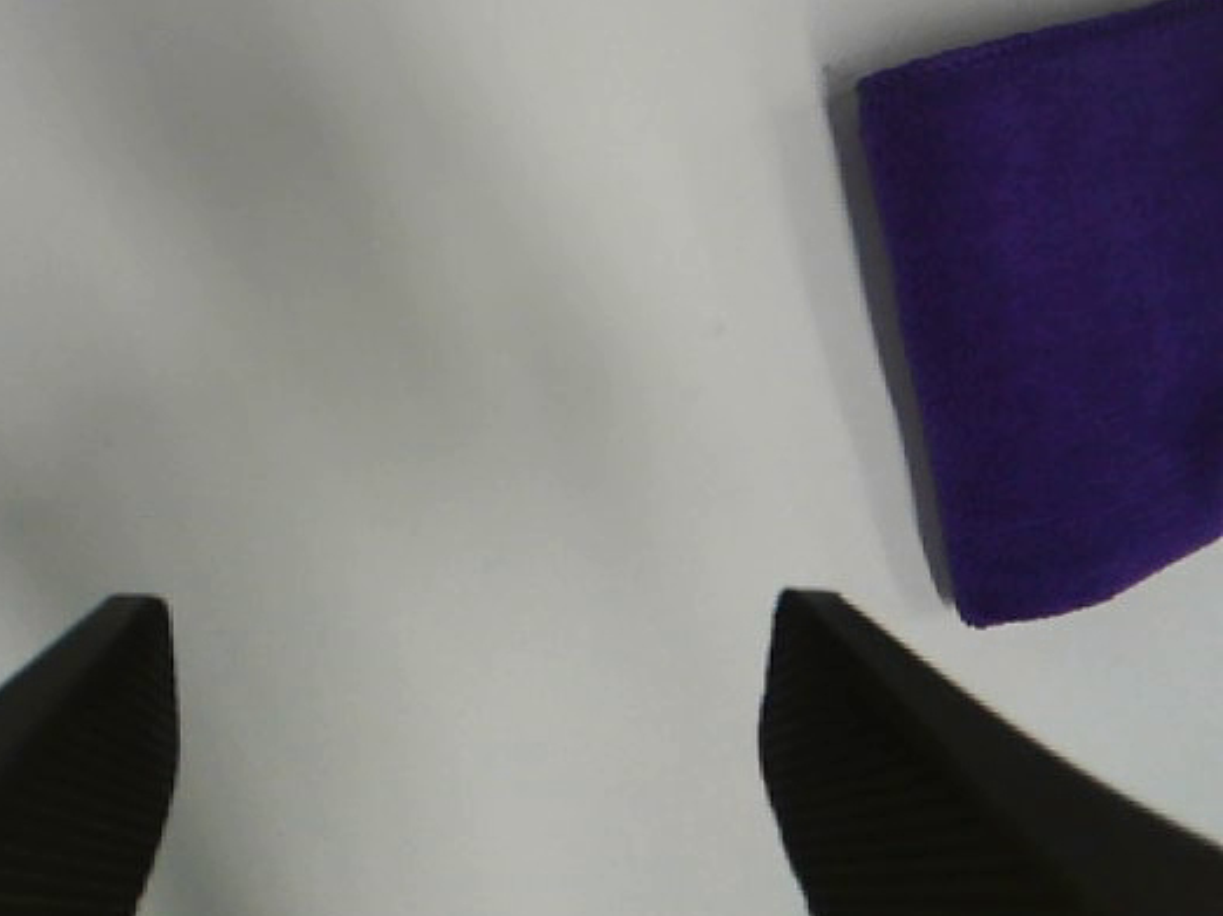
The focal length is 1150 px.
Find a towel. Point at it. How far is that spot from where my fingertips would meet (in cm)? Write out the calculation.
Where the fingertips would meet: pixel (468, 676), depth ≈ 12.1 cm
Towel: pixel (1057, 308), depth ≈ 26.7 cm
Forward = object depth - fingertip depth = 26.7 - 12.1 = 14.6 cm
Right of the fingertips ≈ 13.5 cm
Down from the fingertips ≈ -4.7 cm
Distance = √(forward² + right² + down²) = √(14.6² + 13.5² + (-4.7)²) = 20.4 cm
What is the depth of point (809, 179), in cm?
26.7
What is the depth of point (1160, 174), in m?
0.271
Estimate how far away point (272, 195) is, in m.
0.244
